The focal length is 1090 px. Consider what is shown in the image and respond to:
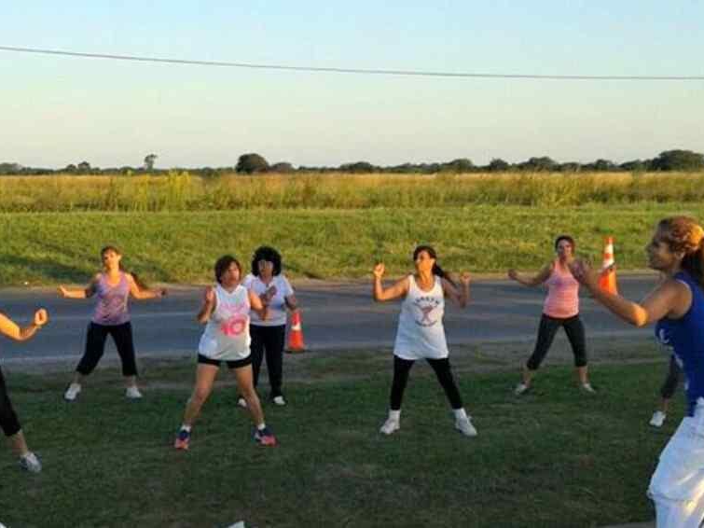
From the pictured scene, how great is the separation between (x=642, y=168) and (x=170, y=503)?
149 ft

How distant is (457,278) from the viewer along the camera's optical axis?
31.2 feet

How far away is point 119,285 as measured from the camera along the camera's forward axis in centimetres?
979

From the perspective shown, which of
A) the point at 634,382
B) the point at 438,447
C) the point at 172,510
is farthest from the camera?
the point at 634,382

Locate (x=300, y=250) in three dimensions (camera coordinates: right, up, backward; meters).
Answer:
(-1.08, 0.29, -22.97)

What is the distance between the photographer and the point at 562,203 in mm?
34779

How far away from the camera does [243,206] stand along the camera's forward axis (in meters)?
31.9

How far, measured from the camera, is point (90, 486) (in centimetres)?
686

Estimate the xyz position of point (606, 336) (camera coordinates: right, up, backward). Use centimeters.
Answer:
(323, -92, -1388)

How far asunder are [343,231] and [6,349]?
1317cm

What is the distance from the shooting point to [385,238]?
81.2 ft

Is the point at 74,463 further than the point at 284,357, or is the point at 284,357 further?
the point at 284,357

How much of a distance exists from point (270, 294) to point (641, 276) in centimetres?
1345

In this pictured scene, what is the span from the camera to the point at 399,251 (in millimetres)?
23303

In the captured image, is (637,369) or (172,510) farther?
(637,369)

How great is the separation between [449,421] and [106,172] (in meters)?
38.0

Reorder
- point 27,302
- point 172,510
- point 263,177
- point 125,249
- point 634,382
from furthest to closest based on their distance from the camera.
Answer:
1. point 263,177
2. point 125,249
3. point 27,302
4. point 634,382
5. point 172,510

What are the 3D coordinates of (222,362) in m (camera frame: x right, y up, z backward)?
(-0.98, -0.75, -8.24)

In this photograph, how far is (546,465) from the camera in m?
7.53

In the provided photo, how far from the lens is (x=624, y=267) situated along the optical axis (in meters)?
22.5

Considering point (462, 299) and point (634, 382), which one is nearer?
point (462, 299)

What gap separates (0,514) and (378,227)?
1967 cm

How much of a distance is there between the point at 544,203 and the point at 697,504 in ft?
98.7
